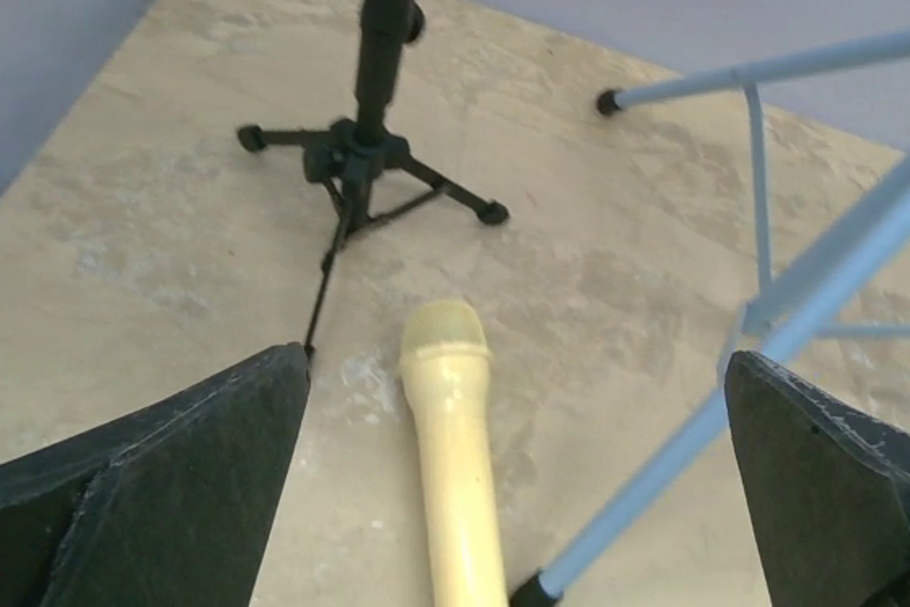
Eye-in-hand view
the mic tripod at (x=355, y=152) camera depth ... 0.34m
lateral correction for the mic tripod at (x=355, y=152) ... Left: 0.09m
